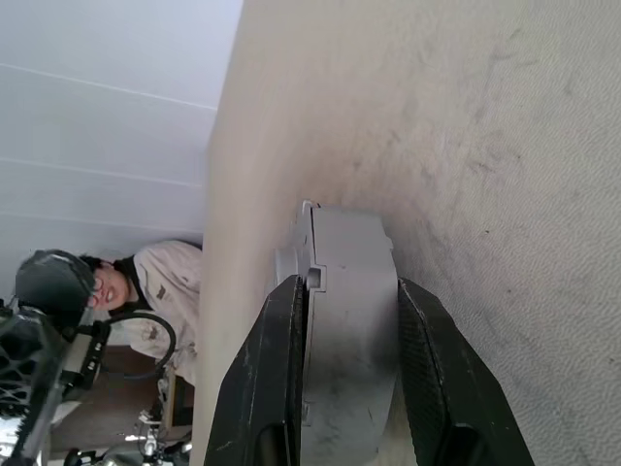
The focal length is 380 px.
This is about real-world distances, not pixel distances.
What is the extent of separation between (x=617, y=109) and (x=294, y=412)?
82 millimetres

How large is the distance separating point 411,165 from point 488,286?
5.0 cm

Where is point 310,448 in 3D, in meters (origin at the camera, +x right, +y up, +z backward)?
(0.001, -0.055, -0.097)

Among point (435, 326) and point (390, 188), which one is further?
point (390, 188)

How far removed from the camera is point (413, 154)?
0.419 feet

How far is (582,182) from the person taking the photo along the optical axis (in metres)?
0.077

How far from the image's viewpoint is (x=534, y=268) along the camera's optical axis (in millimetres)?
84

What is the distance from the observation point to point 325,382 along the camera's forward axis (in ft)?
0.298

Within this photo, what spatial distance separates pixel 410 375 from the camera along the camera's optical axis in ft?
0.261

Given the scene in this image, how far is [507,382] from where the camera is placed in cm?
8.8

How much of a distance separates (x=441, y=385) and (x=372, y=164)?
0.342 feet

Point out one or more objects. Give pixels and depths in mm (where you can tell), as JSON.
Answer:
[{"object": "person", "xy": [160, 281]}, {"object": "grey lid", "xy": [349, 311], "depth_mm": 89}]

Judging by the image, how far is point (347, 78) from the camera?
185mm

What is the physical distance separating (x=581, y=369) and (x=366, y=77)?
136 mm

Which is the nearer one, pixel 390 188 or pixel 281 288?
pixel 281 288

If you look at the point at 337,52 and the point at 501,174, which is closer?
the point at 501,174

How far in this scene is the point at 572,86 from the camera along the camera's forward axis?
80 millimetres

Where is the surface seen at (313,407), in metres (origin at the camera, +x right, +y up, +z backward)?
(0.002, -0.042, -0.093)
